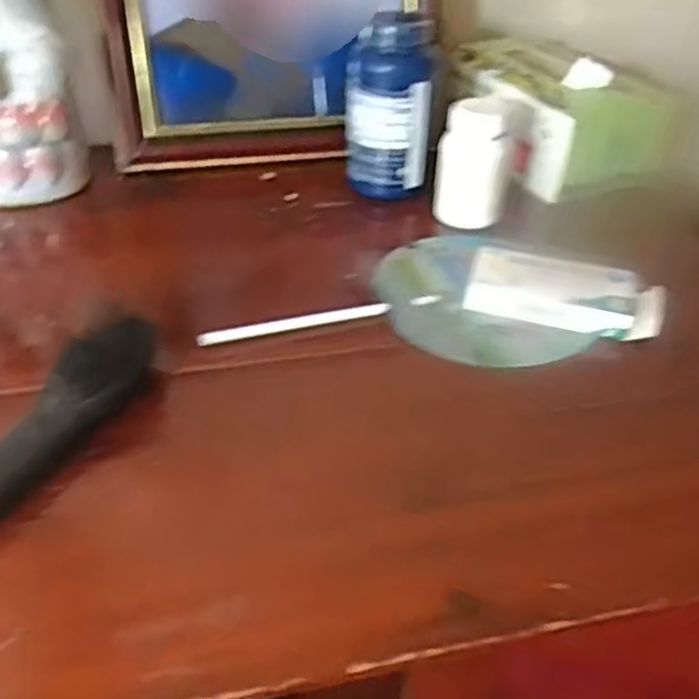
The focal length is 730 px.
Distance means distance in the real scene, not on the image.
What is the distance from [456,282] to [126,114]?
36.8 centimetres

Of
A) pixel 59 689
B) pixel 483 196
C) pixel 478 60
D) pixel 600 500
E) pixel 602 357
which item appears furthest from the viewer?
pixel 478 60

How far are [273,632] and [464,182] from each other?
0.41 meters

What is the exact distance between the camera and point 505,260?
21.49 inches

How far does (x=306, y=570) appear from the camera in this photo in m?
0.36

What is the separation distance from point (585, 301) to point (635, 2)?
54.2 cm

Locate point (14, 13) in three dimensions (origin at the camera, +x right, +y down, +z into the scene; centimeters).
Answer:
(-27.0, -27.1, 58.8)

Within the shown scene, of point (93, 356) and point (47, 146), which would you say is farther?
point (47, 146)

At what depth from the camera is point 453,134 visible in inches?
23.57

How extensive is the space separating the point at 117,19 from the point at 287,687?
59.9cm

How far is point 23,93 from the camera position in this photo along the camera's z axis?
61.6 cm

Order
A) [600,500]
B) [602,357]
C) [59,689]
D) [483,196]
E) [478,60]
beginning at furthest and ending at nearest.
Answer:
1. [478,60]
2. [483,196]
3. [602,357]
4. [600,500]
5. [59,689]

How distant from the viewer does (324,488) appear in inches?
15.51

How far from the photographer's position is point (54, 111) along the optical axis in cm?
61.5

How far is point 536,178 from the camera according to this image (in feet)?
2.25

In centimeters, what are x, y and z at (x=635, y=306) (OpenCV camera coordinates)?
(19.8, -3.0, 50.2)

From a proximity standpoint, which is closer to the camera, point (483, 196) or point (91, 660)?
point (91, 660)

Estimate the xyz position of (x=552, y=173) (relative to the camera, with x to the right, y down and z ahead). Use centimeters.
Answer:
(18.7, -16.2, 66.5)

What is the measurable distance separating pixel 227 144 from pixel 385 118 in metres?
0.18

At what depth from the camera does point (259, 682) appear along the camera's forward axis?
31.9cm

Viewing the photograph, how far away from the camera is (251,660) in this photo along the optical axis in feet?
1.07

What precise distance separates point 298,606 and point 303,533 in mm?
40

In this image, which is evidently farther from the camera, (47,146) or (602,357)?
(47,146)
